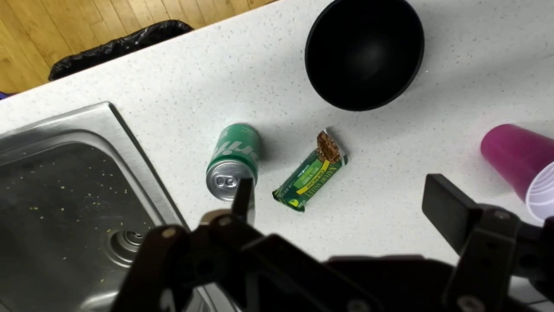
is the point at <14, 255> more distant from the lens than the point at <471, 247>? Yes.
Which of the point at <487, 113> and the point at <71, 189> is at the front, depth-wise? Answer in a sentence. Pretty sure it's the point at <487, 113>.
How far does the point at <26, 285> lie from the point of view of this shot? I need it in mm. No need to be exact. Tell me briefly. Roughly 720 millimetres from the viewpoint.
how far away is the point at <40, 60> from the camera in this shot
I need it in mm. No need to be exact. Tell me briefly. Close to 1256 millimetres.
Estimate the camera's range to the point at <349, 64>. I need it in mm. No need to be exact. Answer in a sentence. It's about 381 millimetres away.
